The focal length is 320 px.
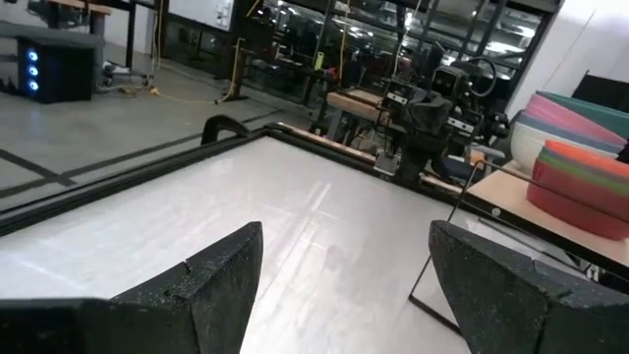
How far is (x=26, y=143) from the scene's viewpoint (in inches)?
84.73

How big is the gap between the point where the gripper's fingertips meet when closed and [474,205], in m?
0.270

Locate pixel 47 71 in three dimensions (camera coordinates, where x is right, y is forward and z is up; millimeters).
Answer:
(-2348, 2735, 948)

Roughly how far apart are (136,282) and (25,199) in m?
0.160

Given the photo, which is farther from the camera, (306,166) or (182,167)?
(306,166)

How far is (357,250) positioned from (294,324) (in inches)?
6.86

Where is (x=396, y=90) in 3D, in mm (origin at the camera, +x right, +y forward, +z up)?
(152, 612, 172)

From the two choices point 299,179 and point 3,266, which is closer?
point 3,266

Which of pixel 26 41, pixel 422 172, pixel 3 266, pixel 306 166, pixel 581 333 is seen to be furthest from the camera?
pixel 26 41

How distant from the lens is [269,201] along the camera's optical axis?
1.663ft

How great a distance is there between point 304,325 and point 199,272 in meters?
0.262

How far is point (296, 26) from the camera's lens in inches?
140.41

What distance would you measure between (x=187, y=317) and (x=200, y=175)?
49.1 centimetres

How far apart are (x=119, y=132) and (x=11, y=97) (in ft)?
3.261

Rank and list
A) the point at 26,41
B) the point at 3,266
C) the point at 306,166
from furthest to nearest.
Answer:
the point at 26,41
the point at 306,166
the point at 3,266

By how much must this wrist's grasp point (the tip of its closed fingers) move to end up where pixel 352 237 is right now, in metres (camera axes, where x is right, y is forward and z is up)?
(0.042, 0.371, -0.067)

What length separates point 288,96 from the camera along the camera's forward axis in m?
4.354

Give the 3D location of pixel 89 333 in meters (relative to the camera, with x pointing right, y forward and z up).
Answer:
(-0.026, 0.036, -0.017)

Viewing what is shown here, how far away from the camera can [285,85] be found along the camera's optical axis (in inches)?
170.50

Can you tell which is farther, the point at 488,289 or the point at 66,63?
the point at 66,63

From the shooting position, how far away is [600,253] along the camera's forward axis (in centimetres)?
28.6

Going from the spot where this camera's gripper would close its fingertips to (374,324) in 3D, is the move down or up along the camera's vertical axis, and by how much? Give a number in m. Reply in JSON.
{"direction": "down", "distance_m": 0.130}

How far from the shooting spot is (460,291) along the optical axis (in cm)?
8.7

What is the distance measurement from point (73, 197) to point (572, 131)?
2.208 feet

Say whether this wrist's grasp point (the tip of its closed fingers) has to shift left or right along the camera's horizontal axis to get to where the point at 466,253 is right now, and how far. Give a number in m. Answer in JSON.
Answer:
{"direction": "right", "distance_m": 0.029}

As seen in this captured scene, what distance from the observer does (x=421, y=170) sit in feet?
2.485

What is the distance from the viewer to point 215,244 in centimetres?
8.5
